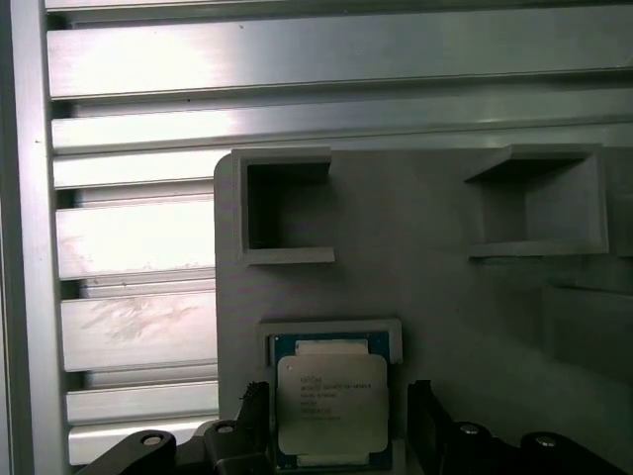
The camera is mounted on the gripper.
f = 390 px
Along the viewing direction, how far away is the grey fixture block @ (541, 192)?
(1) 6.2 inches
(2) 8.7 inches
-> (1) 6.2 inches
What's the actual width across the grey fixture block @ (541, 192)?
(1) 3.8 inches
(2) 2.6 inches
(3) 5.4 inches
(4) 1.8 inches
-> (4) 1.8 inches
